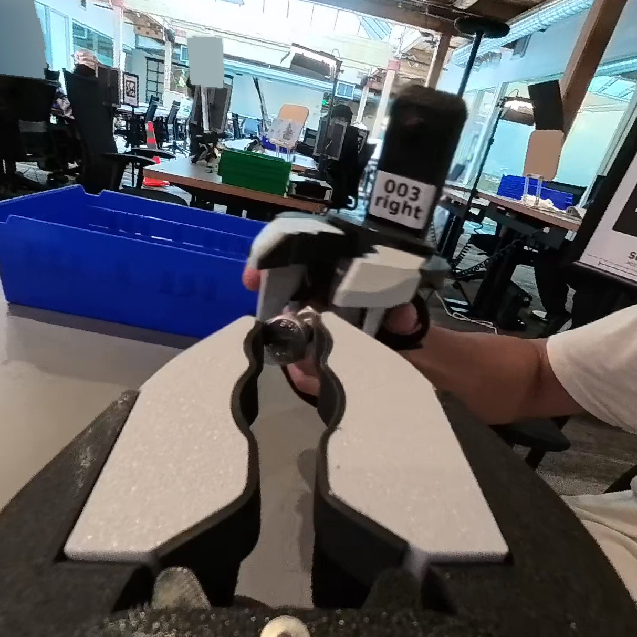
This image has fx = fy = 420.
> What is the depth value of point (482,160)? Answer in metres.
~3.058 metres
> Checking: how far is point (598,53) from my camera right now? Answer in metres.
~3.706 metres
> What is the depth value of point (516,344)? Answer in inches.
~18.3 inches
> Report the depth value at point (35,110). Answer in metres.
~3.200 metres
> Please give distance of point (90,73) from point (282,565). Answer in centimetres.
~418.3 centimetres
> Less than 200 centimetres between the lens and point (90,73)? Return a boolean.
false
